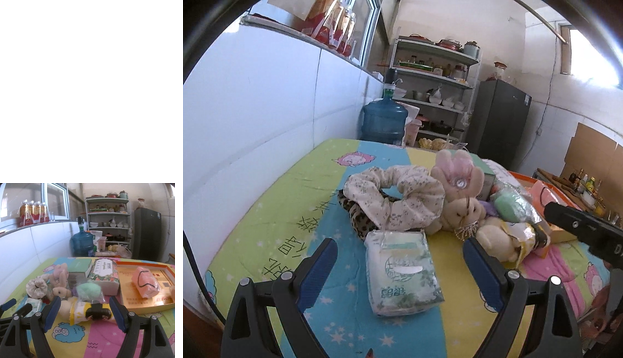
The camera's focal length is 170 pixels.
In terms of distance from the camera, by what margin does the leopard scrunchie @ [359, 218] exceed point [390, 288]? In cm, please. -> 5.1
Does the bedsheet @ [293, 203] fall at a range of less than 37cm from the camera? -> yes
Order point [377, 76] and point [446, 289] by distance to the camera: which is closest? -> point [446, 289]
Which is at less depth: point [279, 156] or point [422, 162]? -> point [279, 156]
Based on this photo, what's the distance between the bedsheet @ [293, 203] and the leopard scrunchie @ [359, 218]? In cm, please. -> 11.4
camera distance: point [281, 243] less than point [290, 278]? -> no
